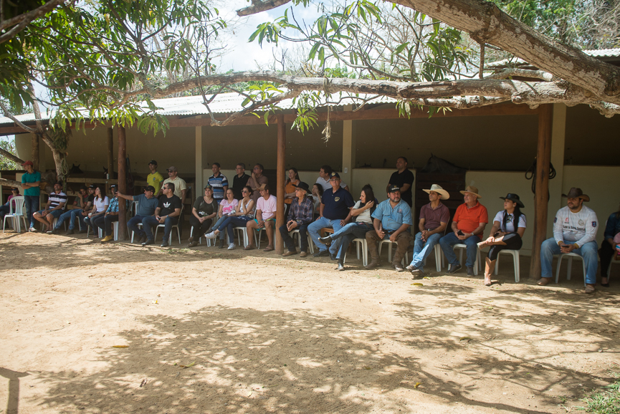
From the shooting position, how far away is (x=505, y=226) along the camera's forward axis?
6.30 m

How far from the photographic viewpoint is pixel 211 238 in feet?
29.0

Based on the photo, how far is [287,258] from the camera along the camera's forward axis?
762 cm

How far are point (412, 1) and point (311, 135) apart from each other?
8.66 m

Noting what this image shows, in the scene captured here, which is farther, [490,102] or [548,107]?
[548,107]

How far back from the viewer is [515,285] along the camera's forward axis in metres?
5.95

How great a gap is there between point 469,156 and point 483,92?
6.90 meters

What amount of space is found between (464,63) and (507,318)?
2.40 metres

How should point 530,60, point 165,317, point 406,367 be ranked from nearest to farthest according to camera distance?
point 530,60 → point 406,367 → point 165,317

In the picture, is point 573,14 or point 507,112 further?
point 573,14

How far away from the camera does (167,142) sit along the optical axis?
12860mm

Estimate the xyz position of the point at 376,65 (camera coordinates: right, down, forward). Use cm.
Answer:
(161, -341, 1189)

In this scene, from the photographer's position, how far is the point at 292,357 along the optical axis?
3.75 meters

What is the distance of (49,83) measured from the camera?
5.36 meters

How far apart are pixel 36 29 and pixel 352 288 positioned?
409cm

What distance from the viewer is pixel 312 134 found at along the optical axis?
1135 centimetres

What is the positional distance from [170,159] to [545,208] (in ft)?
31.1

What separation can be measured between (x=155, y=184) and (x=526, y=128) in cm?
734

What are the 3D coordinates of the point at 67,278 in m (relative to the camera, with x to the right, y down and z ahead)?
(-3.05, 0.91, 6.32)

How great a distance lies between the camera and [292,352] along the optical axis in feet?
12.6

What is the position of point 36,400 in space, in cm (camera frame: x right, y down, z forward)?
(-170, 120, 314)

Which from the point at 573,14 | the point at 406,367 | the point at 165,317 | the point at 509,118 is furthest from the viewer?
the point at 573,14

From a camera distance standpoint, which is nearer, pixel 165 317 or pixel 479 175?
pixel 165 317
